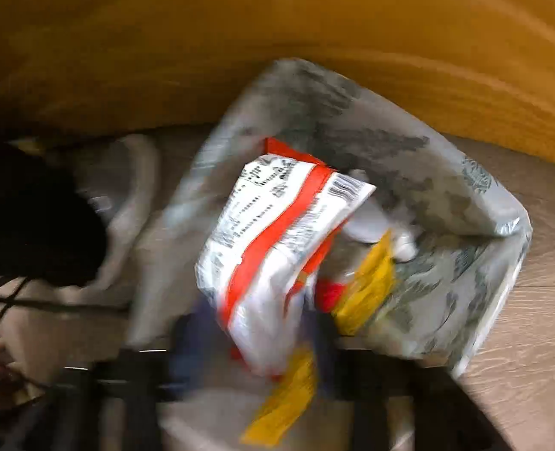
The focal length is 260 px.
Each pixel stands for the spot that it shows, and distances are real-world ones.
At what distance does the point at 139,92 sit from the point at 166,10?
93 mm

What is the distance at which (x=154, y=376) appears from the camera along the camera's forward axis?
2.46 inches

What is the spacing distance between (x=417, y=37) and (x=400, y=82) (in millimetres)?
45

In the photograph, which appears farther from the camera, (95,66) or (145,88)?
(145,88)

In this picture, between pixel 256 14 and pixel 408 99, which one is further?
pixel 408 99

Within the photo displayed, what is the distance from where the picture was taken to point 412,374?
65mm

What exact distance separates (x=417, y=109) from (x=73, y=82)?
0.825 feet

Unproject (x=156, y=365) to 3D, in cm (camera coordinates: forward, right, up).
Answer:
(6.7, -3.6, -4.3)

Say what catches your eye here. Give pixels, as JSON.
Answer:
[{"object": "yellow wrapper", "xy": [284, 402]}]

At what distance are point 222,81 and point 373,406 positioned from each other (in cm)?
18.3

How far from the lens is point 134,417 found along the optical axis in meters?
0.05

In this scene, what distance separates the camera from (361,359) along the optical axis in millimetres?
73

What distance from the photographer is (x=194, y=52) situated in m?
0.12

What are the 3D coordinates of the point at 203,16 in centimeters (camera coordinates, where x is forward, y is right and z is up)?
(9.0, -3.2, 9.7)

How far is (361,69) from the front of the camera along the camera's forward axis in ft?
0.42

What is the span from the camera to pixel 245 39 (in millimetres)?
110

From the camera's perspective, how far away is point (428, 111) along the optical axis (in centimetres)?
15.8

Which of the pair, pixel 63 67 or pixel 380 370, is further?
pixel 63 67
